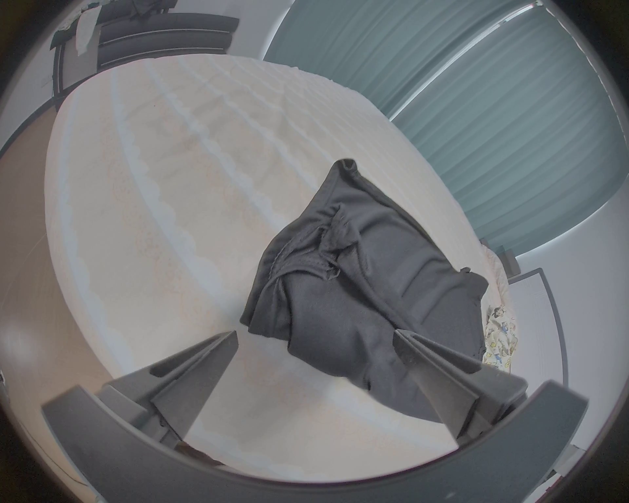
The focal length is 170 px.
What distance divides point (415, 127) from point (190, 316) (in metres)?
1.691

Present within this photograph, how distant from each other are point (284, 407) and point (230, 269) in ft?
0.340

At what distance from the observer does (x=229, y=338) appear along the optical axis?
0.083m

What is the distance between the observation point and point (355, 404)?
0.111m

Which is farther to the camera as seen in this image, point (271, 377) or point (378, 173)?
point (378, 173)

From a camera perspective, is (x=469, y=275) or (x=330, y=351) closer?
(x=330, y=351)

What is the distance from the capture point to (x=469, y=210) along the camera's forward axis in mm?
1180

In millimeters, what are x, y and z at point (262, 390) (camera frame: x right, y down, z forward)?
(-33, 91, 89)

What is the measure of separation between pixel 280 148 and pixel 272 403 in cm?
25.5

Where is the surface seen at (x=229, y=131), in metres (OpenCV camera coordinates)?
(-0.099, -0.142, 0.163)

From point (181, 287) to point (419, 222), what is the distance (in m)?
0.405

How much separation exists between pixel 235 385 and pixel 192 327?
45mm

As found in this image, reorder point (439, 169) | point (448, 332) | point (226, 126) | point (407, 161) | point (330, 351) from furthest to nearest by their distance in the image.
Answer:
point (439, 169)
point (407, 161)
point (448, 332)
point (226, 126)
point (330, 351)

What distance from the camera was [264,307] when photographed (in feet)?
0.353

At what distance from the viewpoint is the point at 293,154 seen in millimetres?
201

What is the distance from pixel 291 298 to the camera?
0.388ft

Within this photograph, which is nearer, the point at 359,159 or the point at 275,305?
the point at 275,305

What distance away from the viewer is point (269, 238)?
0.139m

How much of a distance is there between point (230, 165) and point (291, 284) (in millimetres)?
129

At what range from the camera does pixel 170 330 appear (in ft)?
0.257

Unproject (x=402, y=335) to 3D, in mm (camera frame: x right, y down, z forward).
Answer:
(49, 46, 81)

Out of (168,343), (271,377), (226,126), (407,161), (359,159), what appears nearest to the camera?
(168,343)

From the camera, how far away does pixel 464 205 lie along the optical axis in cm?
118.8
